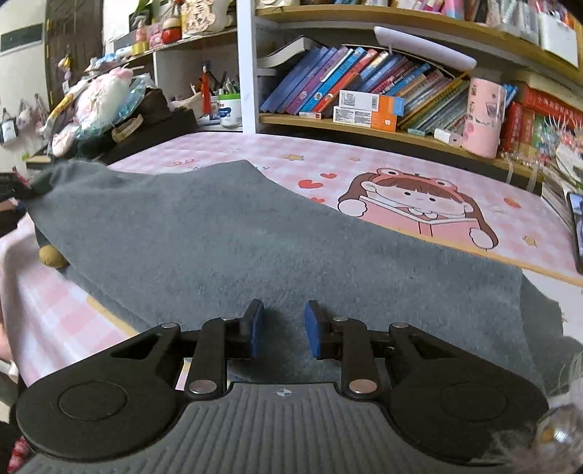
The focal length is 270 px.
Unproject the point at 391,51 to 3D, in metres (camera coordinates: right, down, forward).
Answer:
(0.233, -0.408, 0.439)

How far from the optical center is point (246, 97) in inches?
23.55

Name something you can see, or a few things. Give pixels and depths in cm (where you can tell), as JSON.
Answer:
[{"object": "bookshelf", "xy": [364, 91], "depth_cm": 55.2}, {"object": "pink checked tablecloth", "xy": [400, 164], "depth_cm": 45.7}, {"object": "grey knit garment", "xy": [254, 240]}, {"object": "phone", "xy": [577, 226]}, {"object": "pink cup", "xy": [482, 116], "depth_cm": 38.6}]

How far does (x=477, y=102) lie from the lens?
38.3 centimetres

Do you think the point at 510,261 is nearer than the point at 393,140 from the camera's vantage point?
Yes

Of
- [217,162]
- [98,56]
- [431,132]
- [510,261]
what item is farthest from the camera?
[98,56]

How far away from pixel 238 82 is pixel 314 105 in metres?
0.315

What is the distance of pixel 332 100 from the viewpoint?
0.577 metres

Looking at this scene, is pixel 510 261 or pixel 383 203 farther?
pixel 383 203

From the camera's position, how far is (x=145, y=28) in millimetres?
666

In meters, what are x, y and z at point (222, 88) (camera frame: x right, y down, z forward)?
(-0.196, -0.512, 0.785)

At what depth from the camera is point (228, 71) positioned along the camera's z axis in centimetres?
85.6

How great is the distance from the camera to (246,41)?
0.513 metres

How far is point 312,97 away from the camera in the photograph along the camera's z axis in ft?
2.014

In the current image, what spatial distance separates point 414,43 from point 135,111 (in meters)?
0.684

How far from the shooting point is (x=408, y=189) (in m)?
0.359

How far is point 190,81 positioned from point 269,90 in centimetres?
44.1

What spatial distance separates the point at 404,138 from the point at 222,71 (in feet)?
2.438
